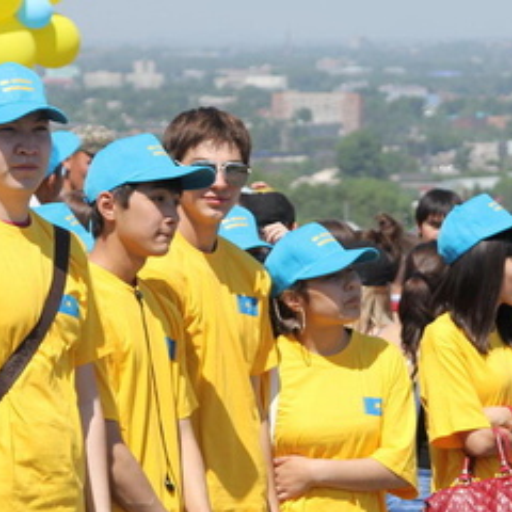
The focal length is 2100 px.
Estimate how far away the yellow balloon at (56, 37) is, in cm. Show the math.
Edge pixels: (57, 13), (57, 68)
Physical size ≈ 31.5 cm
Apparent size = 68 - 13 = 55 px
Depth = focal length * physical size / apparent size = 2100 * 31.5 / 55 = 1202.7 cm
